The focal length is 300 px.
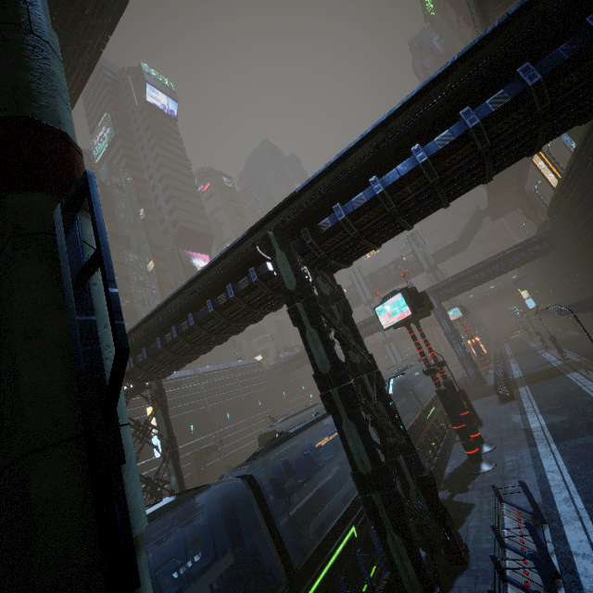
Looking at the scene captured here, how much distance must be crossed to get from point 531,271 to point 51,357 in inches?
2427

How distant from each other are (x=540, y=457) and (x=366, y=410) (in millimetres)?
10106

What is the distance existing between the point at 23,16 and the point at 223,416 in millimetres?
38713

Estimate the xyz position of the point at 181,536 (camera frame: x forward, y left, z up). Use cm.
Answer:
(791, 308, -642)

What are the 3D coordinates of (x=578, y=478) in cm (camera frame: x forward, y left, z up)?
(1072, -1020, -658)

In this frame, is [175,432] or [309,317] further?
[175,432]

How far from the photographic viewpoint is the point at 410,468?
994 cm

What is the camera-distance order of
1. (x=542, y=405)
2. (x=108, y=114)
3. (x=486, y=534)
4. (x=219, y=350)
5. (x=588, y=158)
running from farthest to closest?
(x=108, y=114)
(x=219, y=350)
(x=542, y=405)
(x=588, y=158)
(x=486, y=534)

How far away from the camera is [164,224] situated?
62.8 m

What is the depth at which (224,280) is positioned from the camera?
39.3 feet

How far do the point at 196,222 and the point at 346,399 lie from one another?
208ft

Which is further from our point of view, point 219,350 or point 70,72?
point 219,350

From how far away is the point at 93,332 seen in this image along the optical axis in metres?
2.69

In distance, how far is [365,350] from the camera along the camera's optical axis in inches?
449

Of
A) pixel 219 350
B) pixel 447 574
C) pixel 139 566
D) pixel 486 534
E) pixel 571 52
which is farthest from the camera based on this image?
pixel 219 350

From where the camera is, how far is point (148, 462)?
28.3 metres

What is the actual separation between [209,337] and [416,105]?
12.0 meters

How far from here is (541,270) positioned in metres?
41.3

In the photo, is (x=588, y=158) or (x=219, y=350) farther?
(x=219, y=350)

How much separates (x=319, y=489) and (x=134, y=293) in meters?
47.6

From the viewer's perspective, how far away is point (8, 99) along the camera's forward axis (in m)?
3.48

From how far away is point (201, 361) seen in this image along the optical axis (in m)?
53.8

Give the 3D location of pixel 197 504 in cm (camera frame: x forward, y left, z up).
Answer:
(3017, 1004, -2117)
